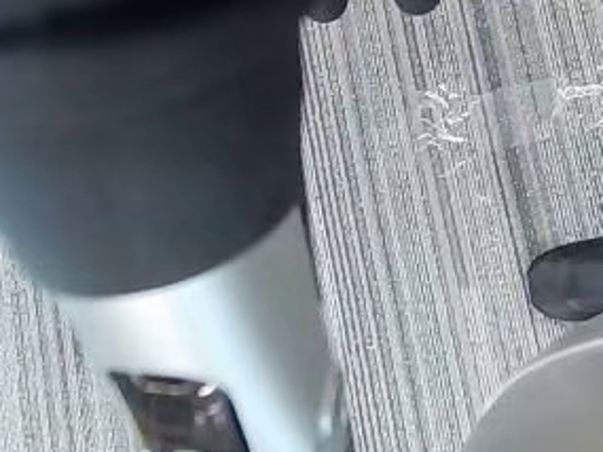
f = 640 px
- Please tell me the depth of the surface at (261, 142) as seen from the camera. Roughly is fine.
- 5 centimeters
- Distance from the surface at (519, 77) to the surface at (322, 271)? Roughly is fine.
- 26 centimeters
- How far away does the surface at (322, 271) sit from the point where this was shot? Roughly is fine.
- 63 centimeters
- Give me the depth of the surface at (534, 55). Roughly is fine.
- 55 centimeters
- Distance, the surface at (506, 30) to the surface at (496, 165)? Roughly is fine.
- 13 centimeters
